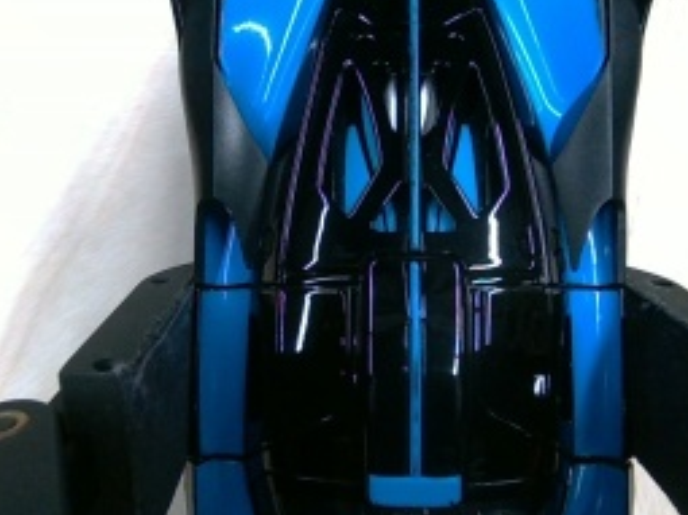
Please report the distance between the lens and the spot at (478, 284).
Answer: approximately 7.4 cm
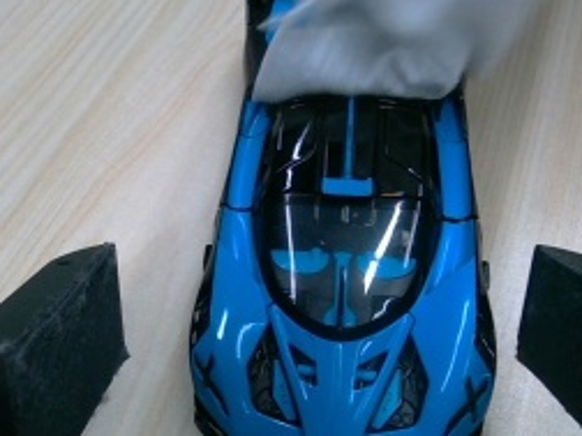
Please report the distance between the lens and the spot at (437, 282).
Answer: approximately 11.0 cm
